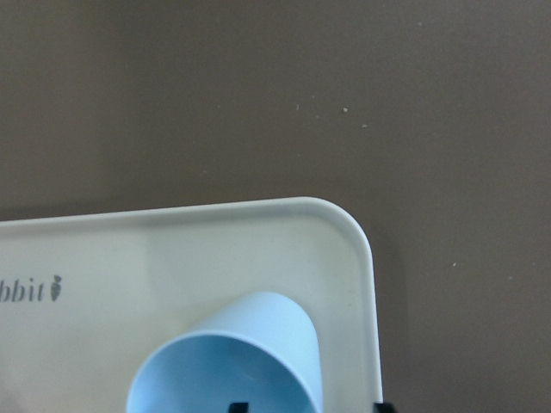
The point at (102, 259) and the point at (465, 308): which of them is farther from the lens?
Answer: point at (102, 259)
What's the depth of the point at (473, 311) in this frame? I need it in inches. Number only.
Answer: 8.1
If I drew a straight line from the point at (473, 311) to the point at (332, 185), how long would it be? I need it in inches. Number only.
Answer: 3.8
At what distance from the camera does the point at (332, 185) appear? I need it in inches. Number only.
Answer: 8.4
What's the camera depth reading for the point at (172, 304)? I need it in inches. Number only.
Answer: 9.3
